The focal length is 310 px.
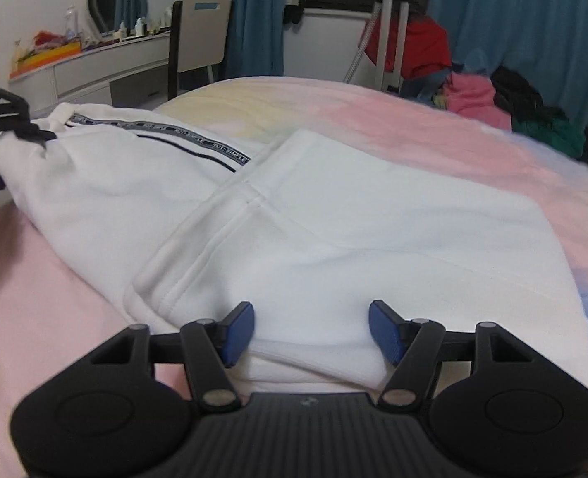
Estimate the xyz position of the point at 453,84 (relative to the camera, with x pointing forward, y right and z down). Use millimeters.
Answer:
(1102, 693, -685)

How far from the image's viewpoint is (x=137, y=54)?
3.461 ft

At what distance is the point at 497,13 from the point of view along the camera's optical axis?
93.8cm

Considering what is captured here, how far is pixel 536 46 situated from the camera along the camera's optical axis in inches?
37.24

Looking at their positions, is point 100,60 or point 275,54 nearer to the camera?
point 100,60

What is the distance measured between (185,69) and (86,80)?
1.456 ft

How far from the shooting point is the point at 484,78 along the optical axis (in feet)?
3.604

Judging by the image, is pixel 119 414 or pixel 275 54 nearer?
pixel 119 414

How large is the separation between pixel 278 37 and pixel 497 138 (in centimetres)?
150.8

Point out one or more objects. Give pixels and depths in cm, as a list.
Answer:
- pastel bedspread (388, 119): 46.7 cm
- white desk (89, 75): 89.0 cm

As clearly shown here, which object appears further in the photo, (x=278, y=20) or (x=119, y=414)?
(x=278, y=20)

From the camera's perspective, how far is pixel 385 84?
1.167 m

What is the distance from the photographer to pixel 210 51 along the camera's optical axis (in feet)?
3.922

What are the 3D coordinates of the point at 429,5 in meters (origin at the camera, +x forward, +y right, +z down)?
(1.052, 0.626, -1.128)

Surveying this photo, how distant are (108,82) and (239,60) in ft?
2.916

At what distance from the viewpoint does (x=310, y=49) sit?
153.8 centimetres

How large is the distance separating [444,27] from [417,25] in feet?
1.005

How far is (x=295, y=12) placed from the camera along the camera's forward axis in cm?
141.4
